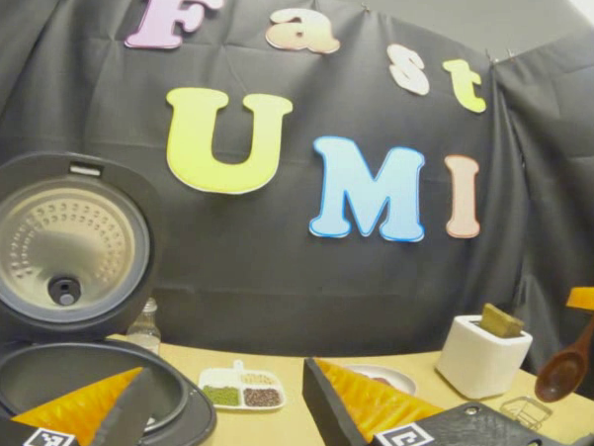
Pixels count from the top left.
Point (363, 352) appears at a camera distance of 925 millimeters.
Checking point (419, 75) against point (196, 100), the farther from the camera turns out to be point (419, 75).
In camera coordinates, point (237, 258) has a depth of 827 millimeters.
